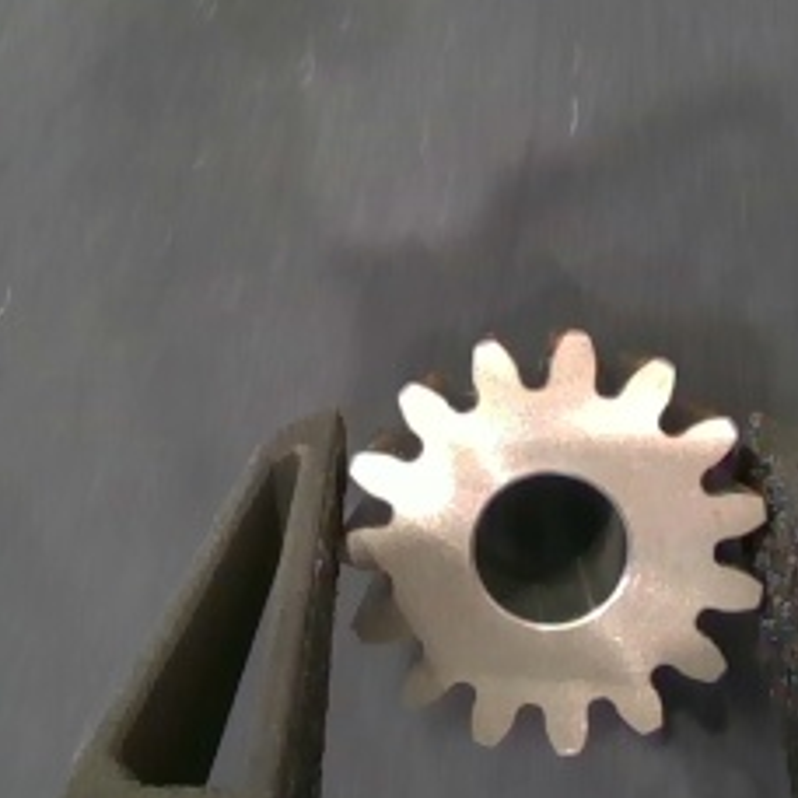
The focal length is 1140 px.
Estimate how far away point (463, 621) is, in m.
0.12
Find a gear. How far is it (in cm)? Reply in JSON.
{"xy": [526, 596], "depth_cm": 12.3}
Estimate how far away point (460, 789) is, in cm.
15.5
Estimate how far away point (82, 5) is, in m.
0.14
